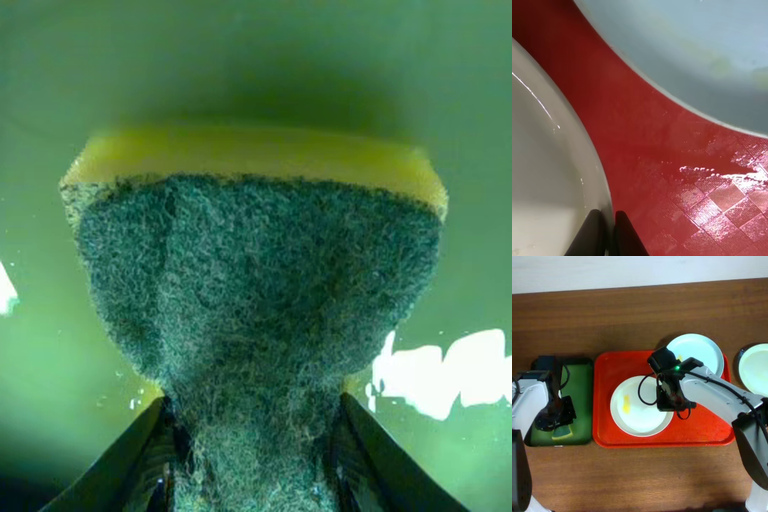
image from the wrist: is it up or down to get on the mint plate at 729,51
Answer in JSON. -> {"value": "up"}
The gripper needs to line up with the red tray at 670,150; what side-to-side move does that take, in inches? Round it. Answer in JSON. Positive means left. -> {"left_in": -1}
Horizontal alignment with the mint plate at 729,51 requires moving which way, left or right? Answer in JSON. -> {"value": "right"}
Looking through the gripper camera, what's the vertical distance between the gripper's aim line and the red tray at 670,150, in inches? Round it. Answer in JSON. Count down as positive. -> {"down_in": -1}
